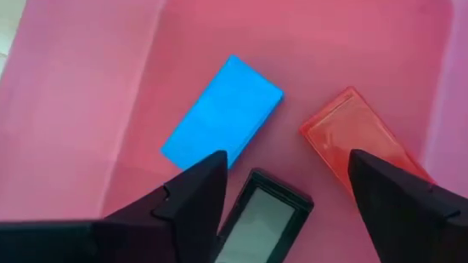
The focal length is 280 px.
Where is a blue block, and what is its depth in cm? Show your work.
Position in the image: (222, 111)
Edges: (195, 102), (248, 142)
Apparent size = sqrt((248 - 195)^2 + (142 - 102)^2) = 66 px
True size: about 3.4 cm
Distance from the camera = focal length * true size / apparent size = 280 * 3.4 / 66 = 14.4 cm
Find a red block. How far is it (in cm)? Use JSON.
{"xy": [360, 137], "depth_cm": 13.4}
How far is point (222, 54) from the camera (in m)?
0.163
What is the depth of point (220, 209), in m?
0.095
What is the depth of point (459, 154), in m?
0.145
